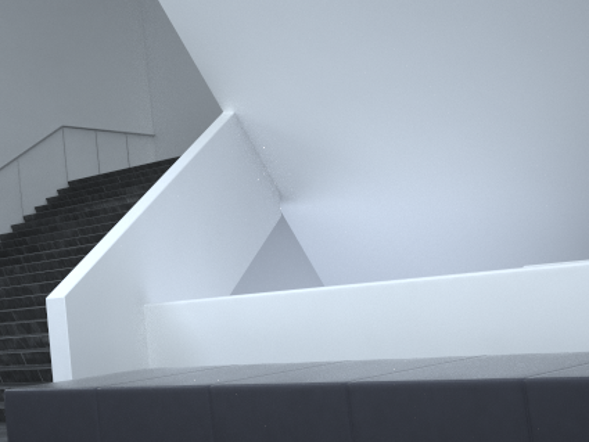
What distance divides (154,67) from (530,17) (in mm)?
15069

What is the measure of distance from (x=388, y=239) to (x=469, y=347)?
775 centimetres

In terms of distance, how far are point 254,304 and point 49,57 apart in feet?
40.3

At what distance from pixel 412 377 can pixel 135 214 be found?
7733 millimetres

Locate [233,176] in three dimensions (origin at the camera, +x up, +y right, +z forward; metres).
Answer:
(0.63, -0.87, 17.50)

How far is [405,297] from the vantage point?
38.2ft

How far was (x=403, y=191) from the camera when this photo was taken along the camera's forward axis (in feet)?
56.9

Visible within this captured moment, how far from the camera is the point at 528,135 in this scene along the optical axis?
14625 mm

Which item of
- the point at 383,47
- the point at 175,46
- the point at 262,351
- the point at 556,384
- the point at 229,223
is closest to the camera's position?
the point at 556,384

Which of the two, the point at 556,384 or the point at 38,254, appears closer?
the point at 556,384

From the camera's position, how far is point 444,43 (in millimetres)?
13886

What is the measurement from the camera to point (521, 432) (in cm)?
647

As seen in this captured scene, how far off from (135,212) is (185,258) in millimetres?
1277

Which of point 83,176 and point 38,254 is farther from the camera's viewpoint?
point 83,176

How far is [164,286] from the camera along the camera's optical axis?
581 inches

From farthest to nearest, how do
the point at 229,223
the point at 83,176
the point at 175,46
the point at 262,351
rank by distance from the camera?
the point at 175,46 > the point at 83,176 > the point at 229,223 > the point at 262,351

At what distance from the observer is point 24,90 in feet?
74.9

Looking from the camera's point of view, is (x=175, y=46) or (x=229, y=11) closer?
(x=229, y=11)

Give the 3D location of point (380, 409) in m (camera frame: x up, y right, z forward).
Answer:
(-1.05, 0.47, 7.06)

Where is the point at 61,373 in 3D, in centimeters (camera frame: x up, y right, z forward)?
(-154, -235, 1234)

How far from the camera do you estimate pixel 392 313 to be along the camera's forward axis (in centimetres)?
1174

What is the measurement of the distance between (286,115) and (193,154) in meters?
1.65

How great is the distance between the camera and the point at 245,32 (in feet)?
51.8
